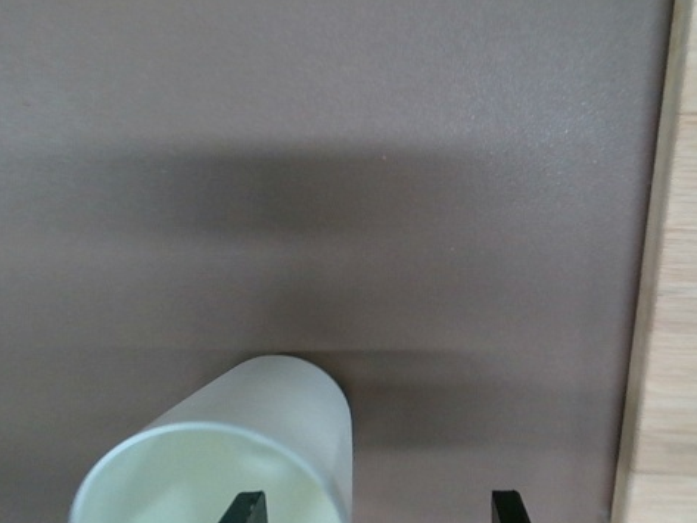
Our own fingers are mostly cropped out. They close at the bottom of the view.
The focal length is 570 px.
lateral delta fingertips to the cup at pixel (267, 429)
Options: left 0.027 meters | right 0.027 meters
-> left 0.027 meters
